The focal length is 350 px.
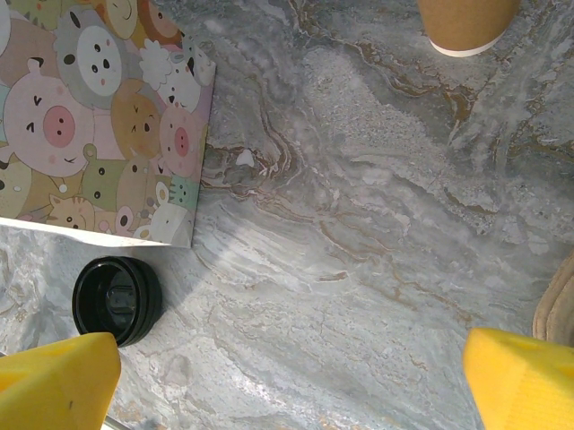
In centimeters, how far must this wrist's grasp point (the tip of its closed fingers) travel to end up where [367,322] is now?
20.1

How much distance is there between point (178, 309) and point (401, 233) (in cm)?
22.9

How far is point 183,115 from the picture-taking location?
0.34 meters

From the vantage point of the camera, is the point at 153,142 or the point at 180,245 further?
the point at 180,245

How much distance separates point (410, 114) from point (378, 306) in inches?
6.40

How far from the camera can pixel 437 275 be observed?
26.4cm

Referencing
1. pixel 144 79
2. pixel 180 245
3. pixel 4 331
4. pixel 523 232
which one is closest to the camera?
pixel 523 232

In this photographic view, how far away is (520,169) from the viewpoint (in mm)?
254

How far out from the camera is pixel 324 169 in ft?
1.04

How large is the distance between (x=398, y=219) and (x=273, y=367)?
0.17m

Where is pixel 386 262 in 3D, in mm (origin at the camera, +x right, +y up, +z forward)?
(78, -37, 281)

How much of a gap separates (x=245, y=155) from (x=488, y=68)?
0.740 ft

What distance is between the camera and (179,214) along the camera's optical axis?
0.34m

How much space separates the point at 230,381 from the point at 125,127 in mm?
238

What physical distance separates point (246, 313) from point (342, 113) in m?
0.20

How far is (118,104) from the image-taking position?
0.894ft

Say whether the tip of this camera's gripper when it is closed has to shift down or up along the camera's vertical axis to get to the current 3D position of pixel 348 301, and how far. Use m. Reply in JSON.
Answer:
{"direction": "down", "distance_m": 0.035}

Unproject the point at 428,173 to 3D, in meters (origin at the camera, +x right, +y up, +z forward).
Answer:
(0.112, 0.034, 0.280)

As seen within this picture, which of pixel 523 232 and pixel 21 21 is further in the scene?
pixel 523 232

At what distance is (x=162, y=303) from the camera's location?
36.4cm

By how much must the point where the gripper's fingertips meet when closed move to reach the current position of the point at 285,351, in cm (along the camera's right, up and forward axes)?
(-0.3, -8.2, 20.7)

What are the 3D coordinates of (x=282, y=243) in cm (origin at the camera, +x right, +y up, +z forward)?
(-0.5, -2.5, 32.1)

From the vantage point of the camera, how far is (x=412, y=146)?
29.0 centimetres

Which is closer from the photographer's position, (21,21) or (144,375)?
(21,21)

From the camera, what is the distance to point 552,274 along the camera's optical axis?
23.5 cm

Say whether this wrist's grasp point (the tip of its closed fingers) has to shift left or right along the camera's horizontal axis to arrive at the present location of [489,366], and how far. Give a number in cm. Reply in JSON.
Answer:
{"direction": "right", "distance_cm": 4.7}

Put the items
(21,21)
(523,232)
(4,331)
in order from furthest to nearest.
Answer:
1. (4,331)
2. (523,232)
3. (21,21)
